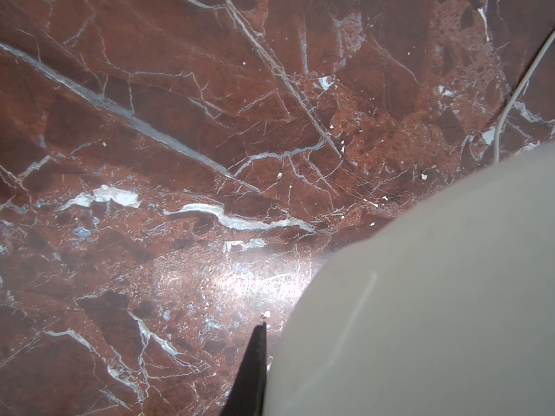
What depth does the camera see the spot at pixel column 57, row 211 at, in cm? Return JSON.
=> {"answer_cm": 17}
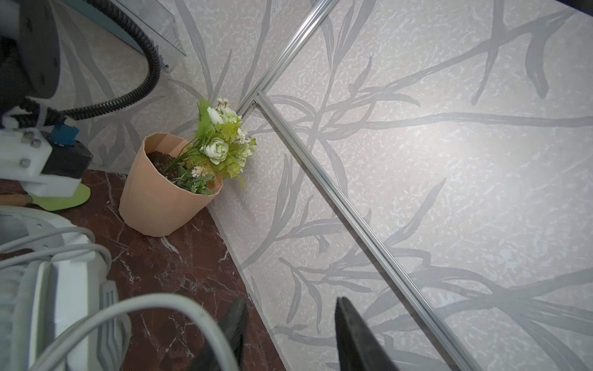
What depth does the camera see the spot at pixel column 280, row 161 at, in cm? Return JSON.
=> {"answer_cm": 68}
